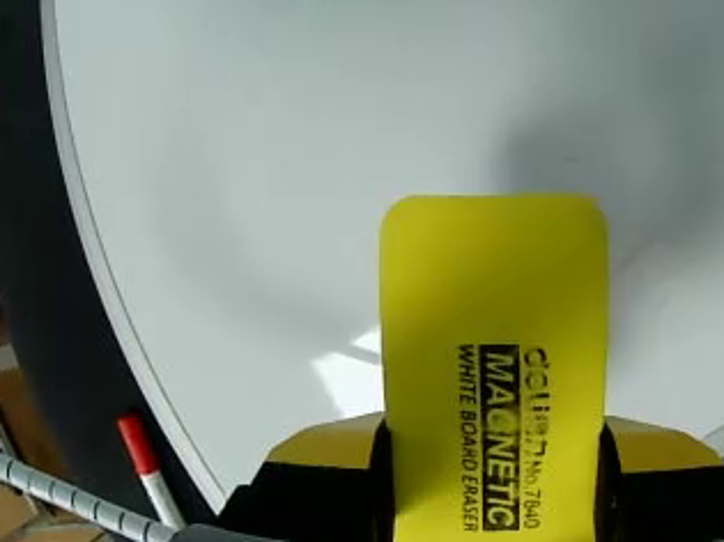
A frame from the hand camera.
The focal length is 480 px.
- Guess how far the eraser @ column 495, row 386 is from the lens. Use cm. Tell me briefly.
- Close to 8.9cm.
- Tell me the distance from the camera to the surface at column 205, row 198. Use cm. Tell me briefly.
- 23.5cm from the camera.
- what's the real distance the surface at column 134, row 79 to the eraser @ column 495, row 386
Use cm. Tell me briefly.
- About 25.9cm.
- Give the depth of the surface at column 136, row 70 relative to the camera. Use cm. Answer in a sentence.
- It's 24.5cm away.
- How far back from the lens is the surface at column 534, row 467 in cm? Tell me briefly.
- 8.6cm or so.
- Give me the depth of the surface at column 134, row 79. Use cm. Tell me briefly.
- Approximately 24.6cm.
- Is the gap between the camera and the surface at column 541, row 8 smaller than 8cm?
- No
